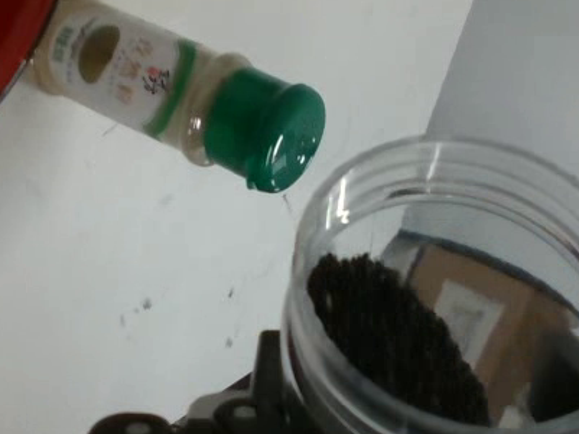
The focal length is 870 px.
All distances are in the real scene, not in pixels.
> Now find how far the point at x=46, y=90 is from the point at x=54, y=255. Round it. Reply in plain English.
Taking depth into account, the point at x=54, y=255 and the point at x=46, y=90 are 8cm apart.
> From the camera, how far is the point at x=46, y=90? Round it. Reply in plain English.
The point at x=46, y=90 has a depth from the camera of 31cm.
> What's the depth to the point at x=202, y=101? Round it. Reply in plain English.
Measured from the camera, the point at x=202, y=101 is 27cm away.
